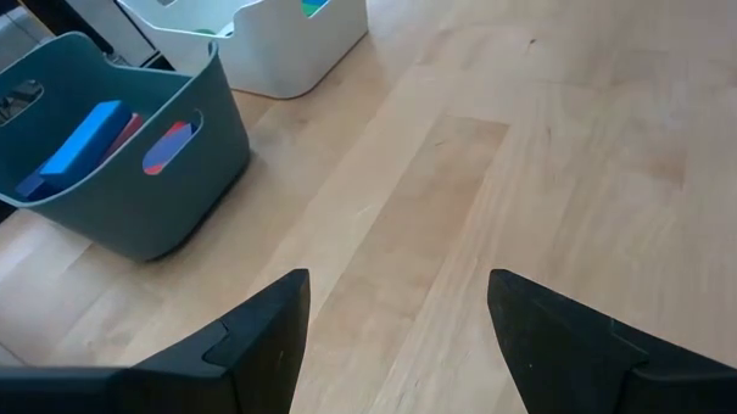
In the wrist camera image, what side-to-side and up-down translation aligns the tool tip with the blue block located at [73, 160] in cm? Reply in plain English.
The planar move that aligns the end effector with the blue block located at [73, 160] is 20.4 cm to the left and 0.6 cm up.

How far ahead of your fingertips is the blue block located at [73, 160], counting only the way the gripper faces in cm? Reply in plain English.
Looking down the gripper's axis, the fingertips are behind the blue block located at [73, 160] by 16.6 cm.

